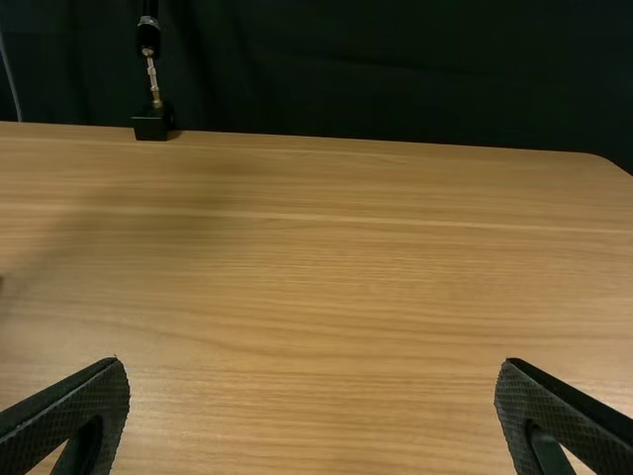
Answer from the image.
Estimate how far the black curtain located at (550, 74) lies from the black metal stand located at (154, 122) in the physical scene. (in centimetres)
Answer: 62.7
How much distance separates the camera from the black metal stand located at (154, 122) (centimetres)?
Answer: 55.0
